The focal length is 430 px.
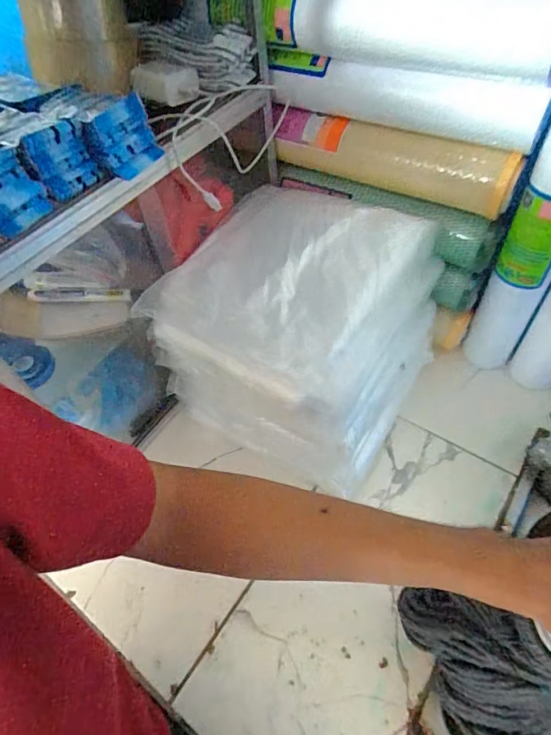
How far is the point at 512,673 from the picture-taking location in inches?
12.62

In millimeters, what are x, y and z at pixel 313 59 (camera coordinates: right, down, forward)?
(40, -324, 456)

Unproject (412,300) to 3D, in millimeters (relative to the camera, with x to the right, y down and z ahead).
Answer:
(151, -74, 477)

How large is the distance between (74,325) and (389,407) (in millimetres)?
368

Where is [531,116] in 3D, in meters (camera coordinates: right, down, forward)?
(0.219, -0.215, 0.371)

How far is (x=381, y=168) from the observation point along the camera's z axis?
0.489 meters

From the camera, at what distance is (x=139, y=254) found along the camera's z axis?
51.3 centimetres

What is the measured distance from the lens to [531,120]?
374 mm

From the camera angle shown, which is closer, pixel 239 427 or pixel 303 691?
pixel 303 691

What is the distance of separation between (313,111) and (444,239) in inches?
8.36

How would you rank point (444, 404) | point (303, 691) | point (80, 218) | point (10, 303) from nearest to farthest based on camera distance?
point (80, 218), point (303, 691), point (10, 303), point (444, 404)

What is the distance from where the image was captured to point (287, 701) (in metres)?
0.404

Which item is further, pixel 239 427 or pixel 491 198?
pixel 239 427

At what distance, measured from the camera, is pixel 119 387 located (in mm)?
524

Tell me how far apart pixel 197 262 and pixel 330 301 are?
15.9cm

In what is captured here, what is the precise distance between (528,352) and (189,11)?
57.1 cm

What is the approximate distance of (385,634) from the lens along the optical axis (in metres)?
0.427

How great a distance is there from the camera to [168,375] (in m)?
0.525

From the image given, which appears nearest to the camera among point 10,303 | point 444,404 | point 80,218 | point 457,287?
point 80,218

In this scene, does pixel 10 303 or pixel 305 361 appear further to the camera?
pixel 10 303

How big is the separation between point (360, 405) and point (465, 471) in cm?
18.9

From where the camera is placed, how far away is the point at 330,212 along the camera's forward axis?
476 mm

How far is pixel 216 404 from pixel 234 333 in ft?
0.397
